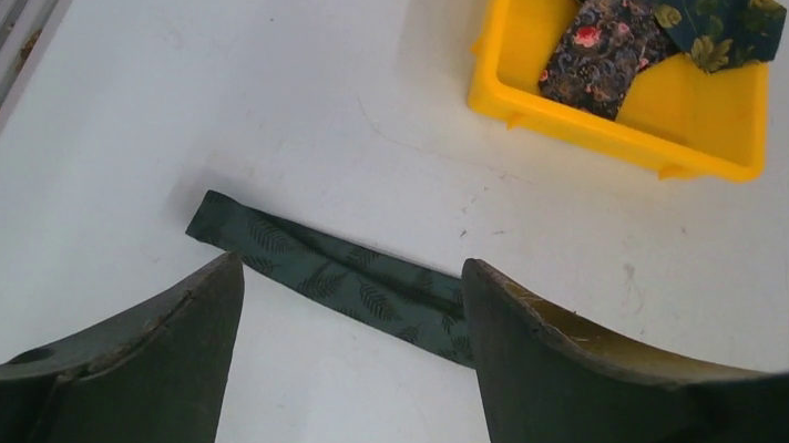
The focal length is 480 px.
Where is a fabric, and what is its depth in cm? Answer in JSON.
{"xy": [396, 296], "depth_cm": 35.3}
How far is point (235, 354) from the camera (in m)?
0.334
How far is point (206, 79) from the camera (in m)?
0.366
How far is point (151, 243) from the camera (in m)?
0.337
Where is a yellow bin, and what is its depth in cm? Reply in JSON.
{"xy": [686, 132], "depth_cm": 43.7}
